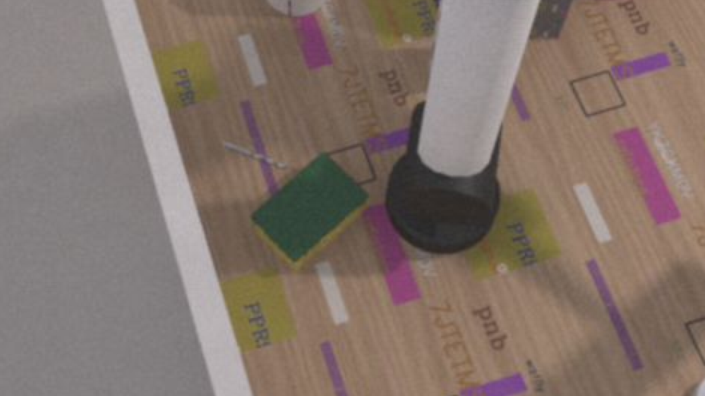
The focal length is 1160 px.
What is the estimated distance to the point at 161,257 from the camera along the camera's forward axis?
2.055m

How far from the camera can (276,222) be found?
3.766ft

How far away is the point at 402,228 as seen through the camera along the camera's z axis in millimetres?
1156

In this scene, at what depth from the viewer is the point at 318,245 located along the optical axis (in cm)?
115.5

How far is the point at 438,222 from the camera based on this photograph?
112.0 cm

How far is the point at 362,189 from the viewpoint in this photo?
45.81 inches

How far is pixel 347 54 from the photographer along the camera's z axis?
1.260 metres

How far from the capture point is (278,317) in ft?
3.765

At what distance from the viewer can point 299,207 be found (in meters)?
1.155
